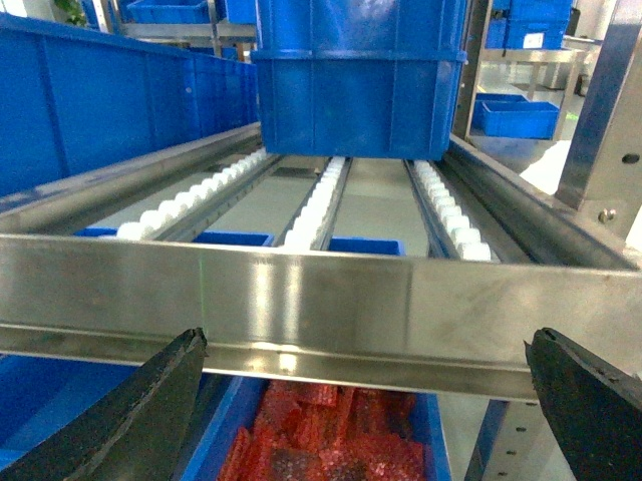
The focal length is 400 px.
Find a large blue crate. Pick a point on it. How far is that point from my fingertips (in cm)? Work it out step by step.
Where the fingertips would meet: pixel (363, 340), depth ≈ 10.1 cm
Large blue crate: pixel (359, 77), depth ≈ 64.0 cm
Forward = object depth - fingertip depth = 64.0 - 10.1 = 53.9 cm
Right of the fingertips ≈ 4.2 cm
Down from the fingertips ≈ -29.8 cm
Distance = sqrt(forward^2 + right^2 + down^2) = sqrt(53.9^2 + 4.2^2 + (-29.8)^2) = 61.7 cm
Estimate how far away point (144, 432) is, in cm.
7.3
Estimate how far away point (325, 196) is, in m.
0.490
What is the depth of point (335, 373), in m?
0.269
